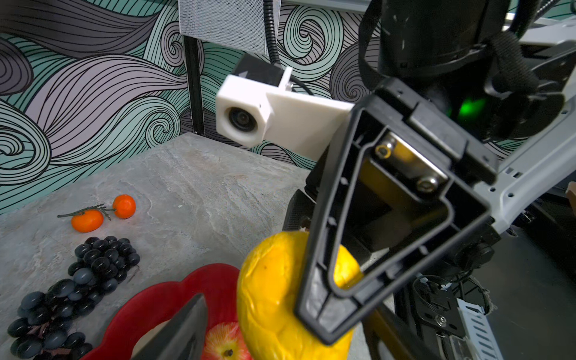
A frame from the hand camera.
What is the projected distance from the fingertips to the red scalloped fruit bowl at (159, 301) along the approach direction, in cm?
The axial distance from the jaws to the red scalloped fruit bowl at (159, 301) is 10.5 centimeters.
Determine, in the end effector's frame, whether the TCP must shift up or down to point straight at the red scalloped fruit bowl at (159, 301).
In the gripper's own frame, pointing straight at the red scalloped fruit bowl at (159, 301) requires the gripper to move down.
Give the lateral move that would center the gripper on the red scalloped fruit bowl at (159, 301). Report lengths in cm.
Taken left-right from the claw, the red scalloped fruit bowl at (159, 301) is located 16.0 centimeters to the left.
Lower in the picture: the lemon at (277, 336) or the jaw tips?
The lemon at (277, 336) is lower in the picture.
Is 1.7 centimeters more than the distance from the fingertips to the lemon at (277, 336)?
Nope.
